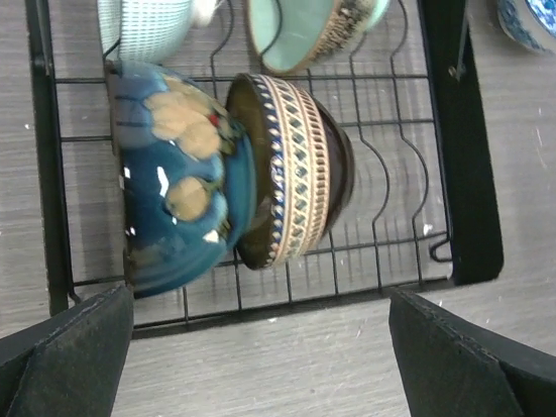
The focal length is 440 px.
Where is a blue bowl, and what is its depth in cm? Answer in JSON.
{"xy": [183, 148], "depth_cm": 18.2}
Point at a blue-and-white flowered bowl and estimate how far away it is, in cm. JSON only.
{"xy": [554, 25], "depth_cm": 35.1}
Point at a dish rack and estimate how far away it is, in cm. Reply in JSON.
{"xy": [414, 237], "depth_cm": 35.0}
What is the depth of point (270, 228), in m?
0.21
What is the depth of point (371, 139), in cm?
34.8
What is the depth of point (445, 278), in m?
0.36
